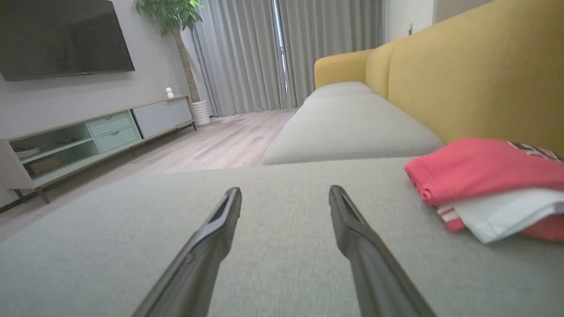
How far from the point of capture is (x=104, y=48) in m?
2.118

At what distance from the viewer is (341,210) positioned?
89 mm

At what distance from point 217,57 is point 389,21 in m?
2.654

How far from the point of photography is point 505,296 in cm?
16.8

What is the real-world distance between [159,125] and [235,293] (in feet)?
8.908

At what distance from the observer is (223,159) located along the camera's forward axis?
1.760 meters

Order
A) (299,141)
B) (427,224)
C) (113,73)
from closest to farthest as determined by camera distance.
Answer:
(427,224)
(299,141)
(113,73)

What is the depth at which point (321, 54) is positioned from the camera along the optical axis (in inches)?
128.95

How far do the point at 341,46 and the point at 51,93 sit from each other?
3405mm

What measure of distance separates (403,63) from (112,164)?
260.1 cm

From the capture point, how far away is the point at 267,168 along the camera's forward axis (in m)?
0.480

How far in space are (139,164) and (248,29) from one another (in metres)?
2.710

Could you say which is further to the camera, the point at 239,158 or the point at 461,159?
the point at 239,158

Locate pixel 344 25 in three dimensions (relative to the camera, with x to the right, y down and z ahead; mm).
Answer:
(885, -2153, 3048)

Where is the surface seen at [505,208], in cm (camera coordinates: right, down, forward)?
(21.6, 3.2, 20.1)

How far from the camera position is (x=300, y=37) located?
10.640 ft

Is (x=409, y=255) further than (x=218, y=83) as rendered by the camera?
No

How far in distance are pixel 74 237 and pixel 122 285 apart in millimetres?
190

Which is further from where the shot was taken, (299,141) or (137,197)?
(299,141)

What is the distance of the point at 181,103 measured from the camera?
2.817 metres

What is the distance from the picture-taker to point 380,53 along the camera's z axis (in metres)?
1.626

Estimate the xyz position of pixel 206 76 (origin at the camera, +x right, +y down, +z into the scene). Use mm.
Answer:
(-1342, -1769, 3826)

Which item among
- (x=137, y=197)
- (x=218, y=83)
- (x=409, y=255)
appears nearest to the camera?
(x=409, y=255)
